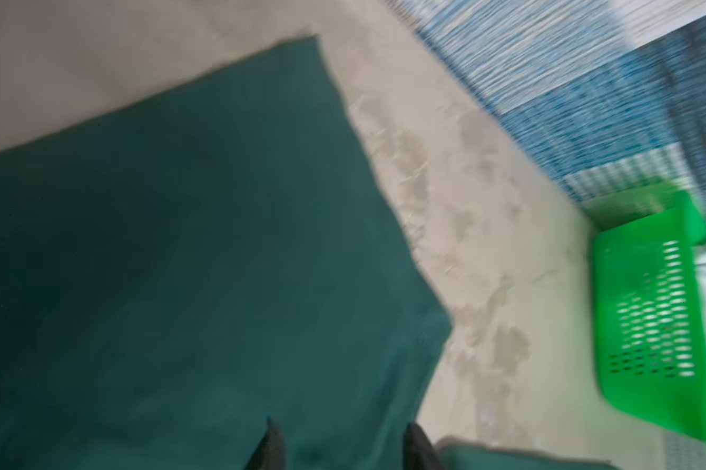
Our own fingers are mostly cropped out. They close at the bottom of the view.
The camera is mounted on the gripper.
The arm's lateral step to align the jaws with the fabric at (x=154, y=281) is 70 mm left.
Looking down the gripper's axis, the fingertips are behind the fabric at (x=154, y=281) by 52 mm.
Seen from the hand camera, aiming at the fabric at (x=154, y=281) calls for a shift up.
